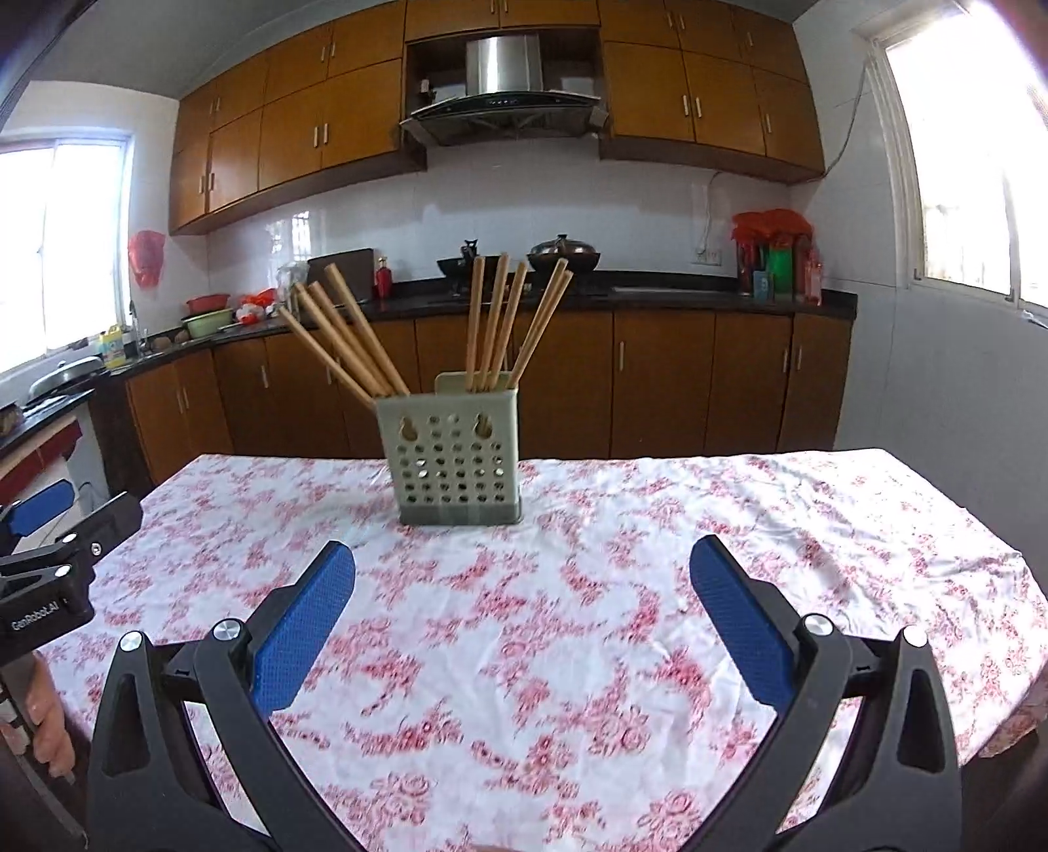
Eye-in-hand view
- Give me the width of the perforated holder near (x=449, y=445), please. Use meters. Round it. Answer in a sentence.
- A grasp on the perforated holder near (x=449, y=445) requires a jaw opening of about 0.12m.
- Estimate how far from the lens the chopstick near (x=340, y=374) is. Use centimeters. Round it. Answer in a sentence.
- The estimated depth of the chopstick near (x=340, y=374) from the camera is 33cm.
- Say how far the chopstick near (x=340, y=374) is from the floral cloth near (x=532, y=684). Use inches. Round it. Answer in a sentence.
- The segment joining the chopstick near (x=340, y=374) and the floral cloth near (x=532, y=684) has a length of 11in.
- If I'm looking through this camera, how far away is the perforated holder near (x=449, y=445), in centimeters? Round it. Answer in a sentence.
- In this image, the depth of the perforated holder near (x=449, y=445) is roughly 35cm.
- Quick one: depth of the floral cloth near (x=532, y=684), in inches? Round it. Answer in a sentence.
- The floral cloth near (x=532, y=684) has a depth from the camera of 9in.
